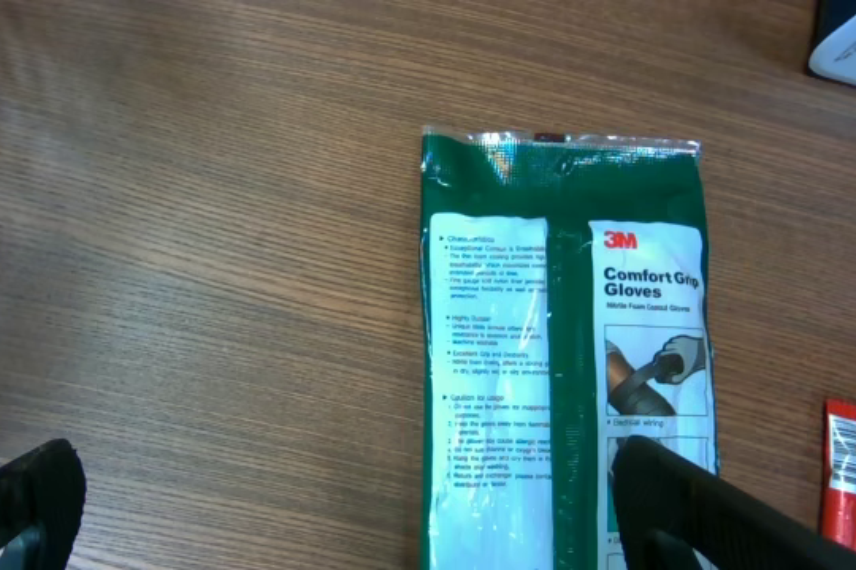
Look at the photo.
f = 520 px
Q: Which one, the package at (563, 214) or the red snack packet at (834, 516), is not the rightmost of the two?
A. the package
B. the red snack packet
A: A
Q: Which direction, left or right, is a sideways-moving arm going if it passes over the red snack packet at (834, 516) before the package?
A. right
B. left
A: B
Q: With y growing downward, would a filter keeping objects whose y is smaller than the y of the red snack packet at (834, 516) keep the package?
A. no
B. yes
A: B
